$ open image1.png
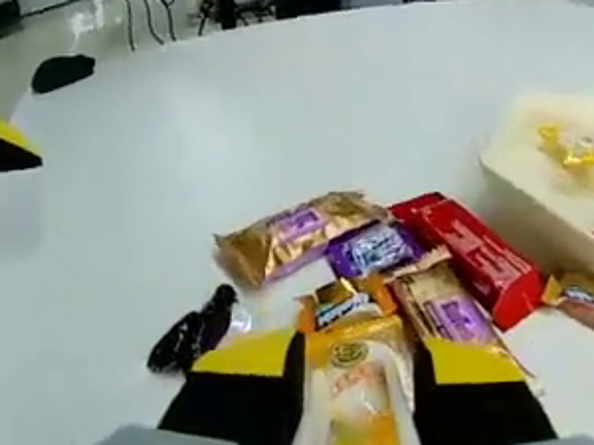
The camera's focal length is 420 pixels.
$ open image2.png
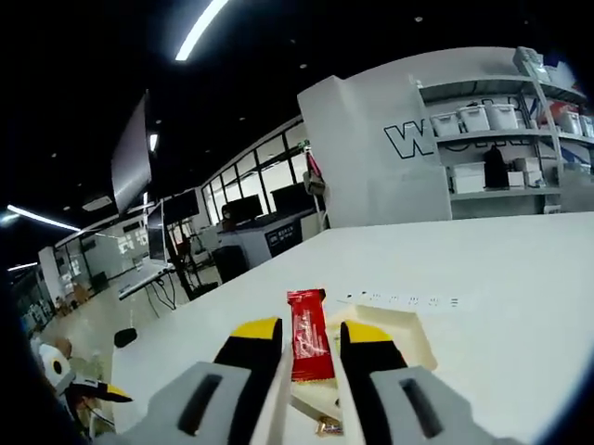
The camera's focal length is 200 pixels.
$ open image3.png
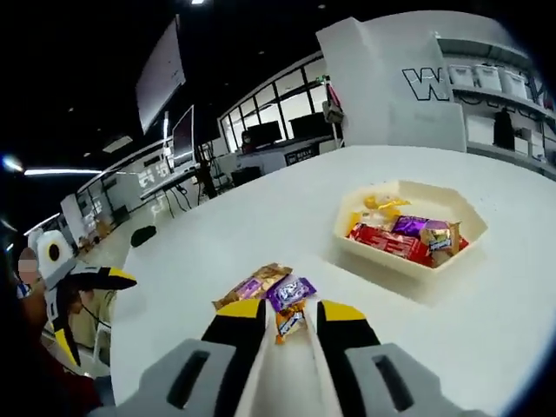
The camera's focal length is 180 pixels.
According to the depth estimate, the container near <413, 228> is 159 millimetres from the camera.
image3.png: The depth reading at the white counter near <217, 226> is 372 millimetres.
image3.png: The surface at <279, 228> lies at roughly 300 millimetres from the camera.
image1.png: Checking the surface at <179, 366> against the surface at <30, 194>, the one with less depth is the surface at <179, 366>.
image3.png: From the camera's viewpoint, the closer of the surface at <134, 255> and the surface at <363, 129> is the surface at <134, 255>.
